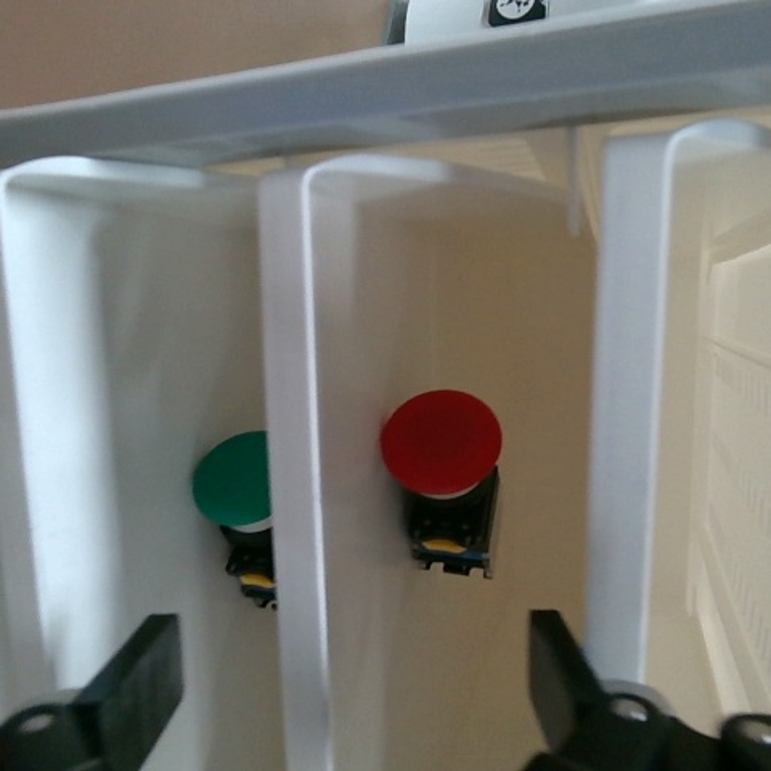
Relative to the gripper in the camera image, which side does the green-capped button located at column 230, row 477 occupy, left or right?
Left
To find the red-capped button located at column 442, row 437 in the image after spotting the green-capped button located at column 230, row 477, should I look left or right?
Right
